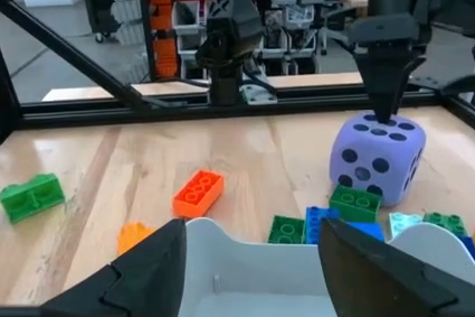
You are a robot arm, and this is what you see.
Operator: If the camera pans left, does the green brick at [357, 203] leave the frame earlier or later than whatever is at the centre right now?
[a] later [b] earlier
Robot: [b] earlier
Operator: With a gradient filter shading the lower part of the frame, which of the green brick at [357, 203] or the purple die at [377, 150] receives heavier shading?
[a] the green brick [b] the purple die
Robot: [a] the green brick
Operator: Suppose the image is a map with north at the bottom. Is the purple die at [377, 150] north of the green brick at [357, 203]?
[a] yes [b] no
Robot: [b] no
